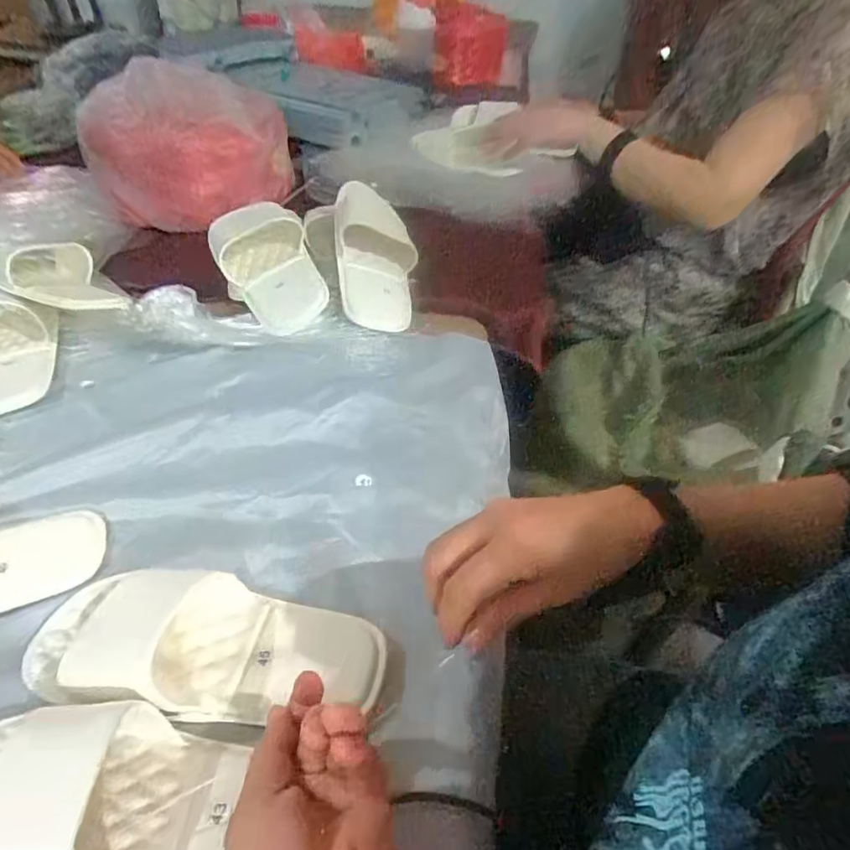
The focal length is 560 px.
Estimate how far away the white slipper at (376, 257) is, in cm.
73.8
